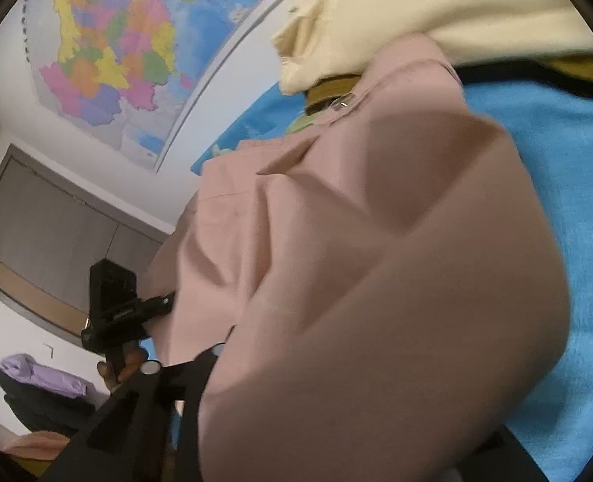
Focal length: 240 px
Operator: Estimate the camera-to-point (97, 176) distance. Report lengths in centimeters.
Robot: 95.3 cm.
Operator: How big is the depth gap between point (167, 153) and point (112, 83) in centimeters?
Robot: 27.6 cm.
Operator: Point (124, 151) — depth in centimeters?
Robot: 63.3 cm.
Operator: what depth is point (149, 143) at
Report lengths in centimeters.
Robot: 56.8 cm.
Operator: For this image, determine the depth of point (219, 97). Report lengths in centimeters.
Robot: 37.2 cm.
